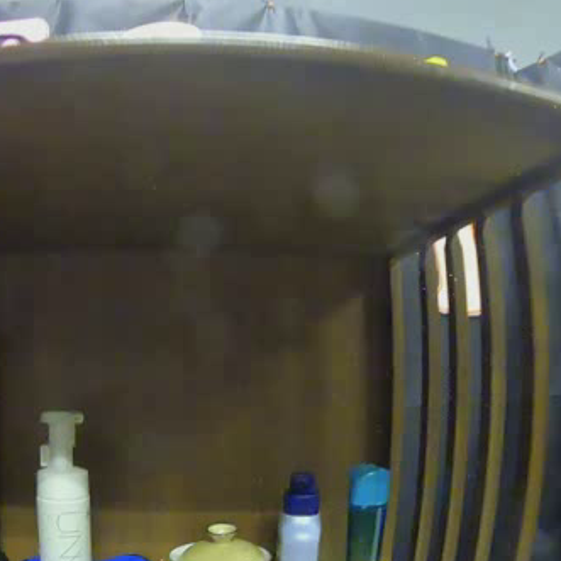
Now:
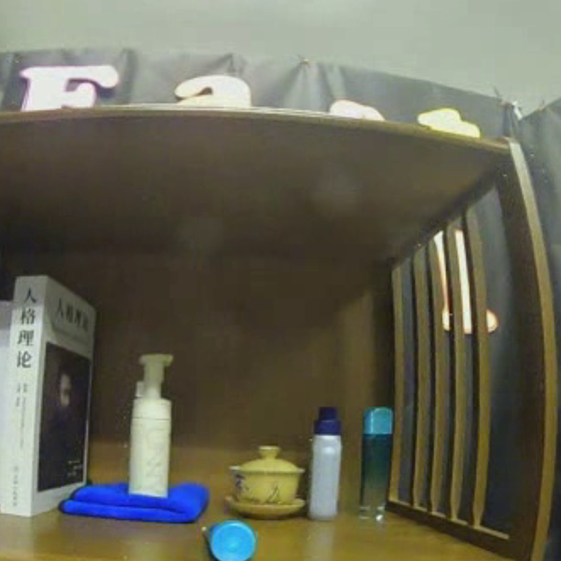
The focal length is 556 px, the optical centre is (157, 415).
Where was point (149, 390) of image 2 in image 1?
[57, 459]
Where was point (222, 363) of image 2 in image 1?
[165, 403]
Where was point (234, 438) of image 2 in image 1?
[183, 498]
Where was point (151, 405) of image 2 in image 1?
[60, 481]
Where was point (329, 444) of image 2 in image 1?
[303, 528]
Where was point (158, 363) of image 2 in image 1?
[65, 423]
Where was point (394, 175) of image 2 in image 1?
[422, 150]
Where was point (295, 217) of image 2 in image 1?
[255, 204]
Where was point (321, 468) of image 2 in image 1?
[291, 558]
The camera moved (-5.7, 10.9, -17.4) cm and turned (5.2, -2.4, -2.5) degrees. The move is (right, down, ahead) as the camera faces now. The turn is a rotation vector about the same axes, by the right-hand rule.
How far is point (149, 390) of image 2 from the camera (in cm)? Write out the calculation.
Same point in image 1: (57, 459)
Lens distortion: too large to triangulate
Depth by eye ≈ 61.4 cm
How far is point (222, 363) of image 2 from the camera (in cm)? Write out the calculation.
Same point in image 1: (165, 403)
Lens distortion: too large to triangulate
Depth by eye ≈ 70.6 cm
